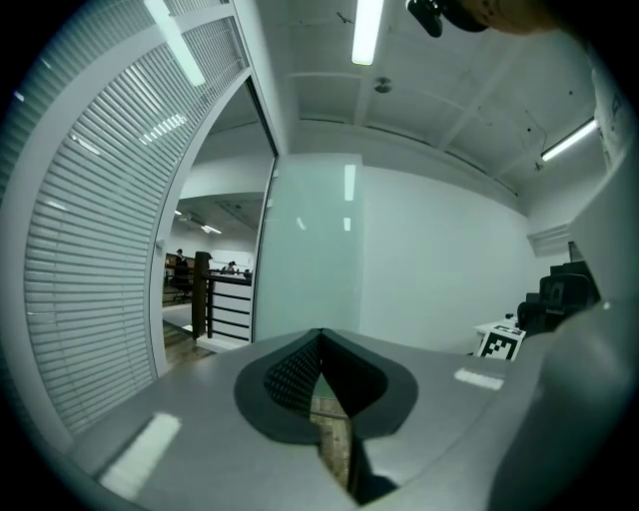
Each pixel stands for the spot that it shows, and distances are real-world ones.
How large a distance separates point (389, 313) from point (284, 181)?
5.746 feet

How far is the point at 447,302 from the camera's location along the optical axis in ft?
4.63

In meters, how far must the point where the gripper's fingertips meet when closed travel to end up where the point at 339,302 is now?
1.16

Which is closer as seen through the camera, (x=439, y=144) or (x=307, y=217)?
(x=307, y=217)

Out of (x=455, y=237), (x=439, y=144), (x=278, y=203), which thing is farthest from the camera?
(x=439, y=144)

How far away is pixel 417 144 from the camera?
1.93m

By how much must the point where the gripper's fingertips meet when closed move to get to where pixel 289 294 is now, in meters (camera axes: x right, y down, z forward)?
(-0.257, 0.280, 1.121)

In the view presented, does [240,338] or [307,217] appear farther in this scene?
[240,338]

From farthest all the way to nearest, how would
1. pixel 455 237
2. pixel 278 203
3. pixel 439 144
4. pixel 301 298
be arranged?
pixel 439 144 > pixel 455 237 > pixel 278 203 > pixel 301 298

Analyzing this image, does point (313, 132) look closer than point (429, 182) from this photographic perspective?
No

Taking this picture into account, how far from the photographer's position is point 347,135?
1954 mm

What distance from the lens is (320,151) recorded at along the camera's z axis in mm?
1889

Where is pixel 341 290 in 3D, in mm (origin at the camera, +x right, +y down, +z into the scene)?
(196, 296, 1224)

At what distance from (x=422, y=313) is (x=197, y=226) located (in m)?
5.36

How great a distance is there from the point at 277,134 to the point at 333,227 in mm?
1083

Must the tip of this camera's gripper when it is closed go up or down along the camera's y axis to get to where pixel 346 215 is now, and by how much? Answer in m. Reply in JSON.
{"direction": "up", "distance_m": 0.419}

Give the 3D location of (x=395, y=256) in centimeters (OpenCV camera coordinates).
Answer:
(83.4, 1.5, 151.1)

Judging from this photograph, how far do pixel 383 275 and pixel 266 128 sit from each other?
182.3cm

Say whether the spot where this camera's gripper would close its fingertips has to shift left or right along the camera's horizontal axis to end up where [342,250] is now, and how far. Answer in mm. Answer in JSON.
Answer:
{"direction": "right", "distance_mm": 202}

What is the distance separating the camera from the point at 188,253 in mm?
3471

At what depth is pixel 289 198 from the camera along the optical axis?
136.6 centimetres

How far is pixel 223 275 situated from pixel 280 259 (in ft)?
3.57

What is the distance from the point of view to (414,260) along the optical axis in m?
1.50

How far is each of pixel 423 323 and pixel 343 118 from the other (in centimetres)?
324.0

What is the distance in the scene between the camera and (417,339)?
4.497 feet

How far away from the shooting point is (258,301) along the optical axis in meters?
1.24

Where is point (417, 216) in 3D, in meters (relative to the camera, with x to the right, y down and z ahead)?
(1.193, -0.476, 1.580)
